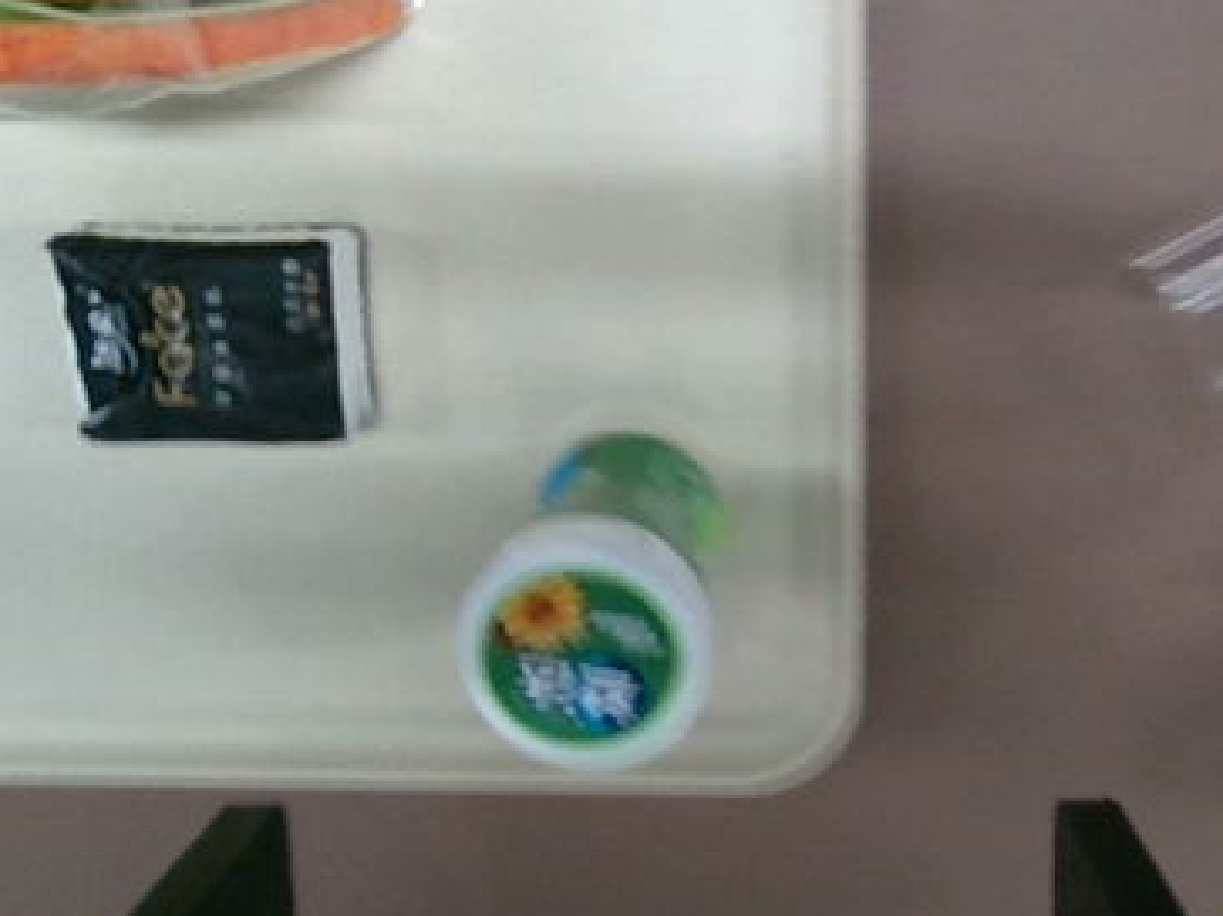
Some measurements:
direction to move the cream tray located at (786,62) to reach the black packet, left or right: left
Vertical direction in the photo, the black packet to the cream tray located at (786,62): up.
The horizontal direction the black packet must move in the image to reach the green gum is right.
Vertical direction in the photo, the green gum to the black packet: up.
